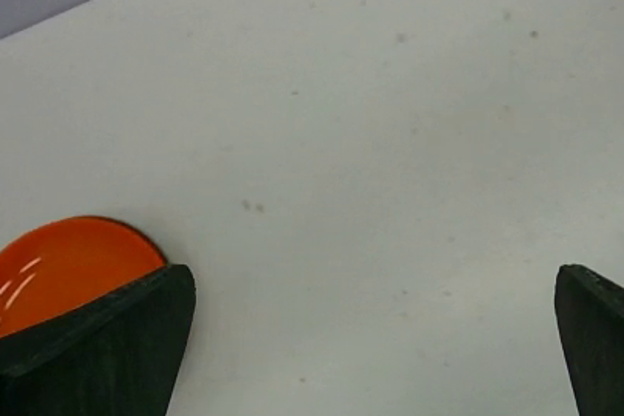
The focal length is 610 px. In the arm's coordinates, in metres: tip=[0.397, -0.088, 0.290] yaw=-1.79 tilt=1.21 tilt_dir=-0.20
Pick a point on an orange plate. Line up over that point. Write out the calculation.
Orange plate: at (76, 259)
Spot straight below the gripper: (408, 365)
Error right in the image ≈ -0.245 m
Error up in the image ≈ 0.077 m
Image right, in the arm's axes = (cos(yaw), sin(yaw)) = (cos(-1.79), sin(-1.79)) = (-0.217, -0.976)
Image up, in the arm's axes = (-sin(yaw), cos(yaw)) = (0.976, -0.217)
Move = error right × image right + error up × image up = -0.245 × (-0.217, -0.976) + 0.077 × (0.976, -0.217) = (0.128, 0.222) m
New position = tip + move = (0.397, -0.088) + (0.128, 0.222) = (0.525, 0.134) m
Distance to move = √(0.128² + 0.222²) = 0.256 m
Lined up to begin with (within 0.02 m)? 0.256 ≥ 0.02, so no
